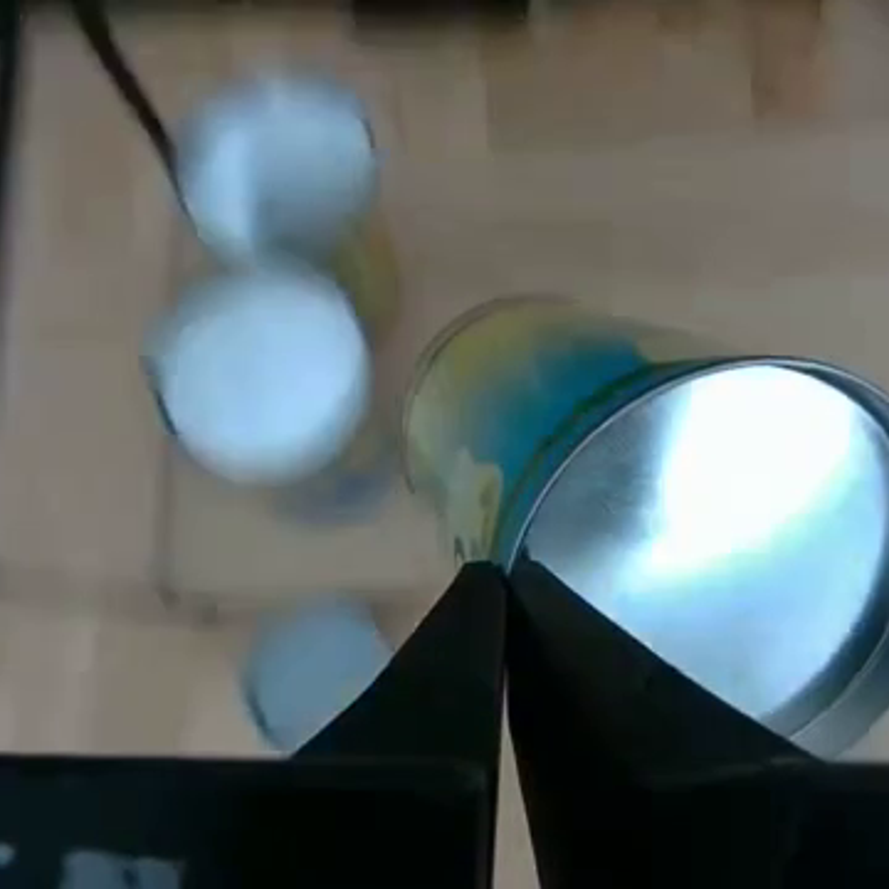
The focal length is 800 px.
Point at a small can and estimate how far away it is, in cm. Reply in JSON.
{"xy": [275, 174], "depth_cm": 26.0}
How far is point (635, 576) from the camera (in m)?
0.115
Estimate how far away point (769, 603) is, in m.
0.117
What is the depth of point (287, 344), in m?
0.248
